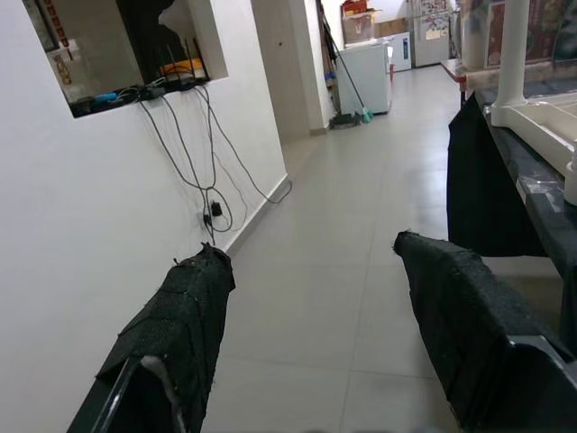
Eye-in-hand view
Now determine: the point at (215, 186) or the point at (176, 295), which is farther from the camera?
[A] the point at (176, 295) [B] the point at (215, 186)
[B] the point at (215, 186)
Find the depth of the point at (55, 125).
[A] 906 millimetres [B] 1558 millimetres
[A] 906 millimetres
Is the point at (175, 304) at a shallower depth than the point at (552, 218)?
[A] No [B] Yes
[B] Yes
100 millimetres: is the point at (486, 298) farther than that from the camera?
[A] Yes [B] No
[B] No
Say how far the point at (175, 304) is from the point at (486, 298).
[A] 25 millimetres [B] 60 millimetres [C] 38 millimetres
[B] 60 millimetres
Give the depth of the point at (124, 340) relative to the camera.
[A] 76 millimetres [B] 140 millimetres
[A] 76 millimetres
